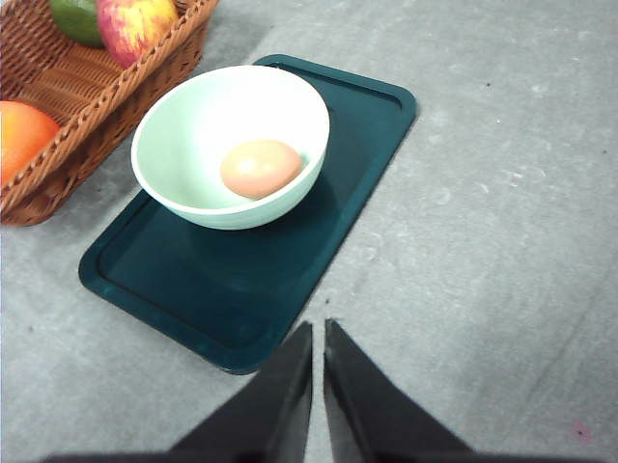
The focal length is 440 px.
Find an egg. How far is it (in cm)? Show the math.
Position in the image: (260, 167)
Opposite edges: (226, 186), (292, 147)
Apparent size = sqrt((292 - 226)^2 + (186 - 147)^2) = 77 px
Actual size ≈ 5.4 cm
Depth = focal length * actual size / apparent size = 440 * 5.4 / 77 = 30.9 cm
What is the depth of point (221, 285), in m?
0.301
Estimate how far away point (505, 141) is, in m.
0.345
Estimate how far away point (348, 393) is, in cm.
8.4
